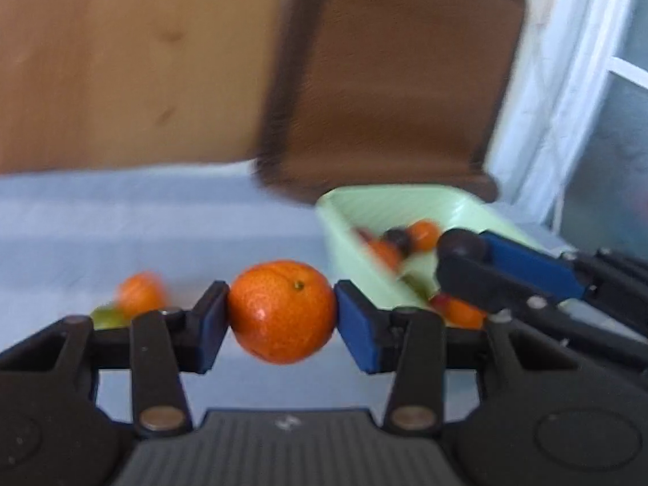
> How do the small orange near (x=383, y=248) and the pale green basket compare, which is closer to the camera?
small orange
> Planning a pinch grasp: is the orange fruit near (x=281, y=305) narrower than the 0.8 inches finger gap? Reply YES or NO.
NO
> Measure how far the orange fruit near (x=281, y=305) and the pale green basket near (x=373, y=207) are from each other. Report lengths in inches. Round it. Leave out the unit.
9
